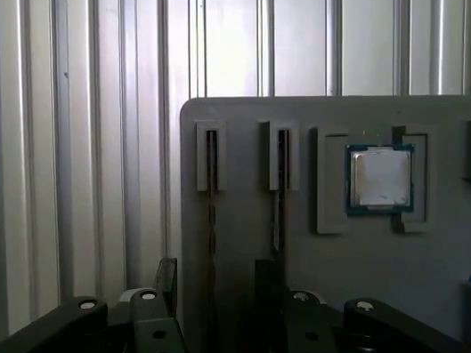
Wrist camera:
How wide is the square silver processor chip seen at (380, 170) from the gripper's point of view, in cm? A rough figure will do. ~3 cm
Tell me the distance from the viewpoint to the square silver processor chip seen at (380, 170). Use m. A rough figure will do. ~0.18 m
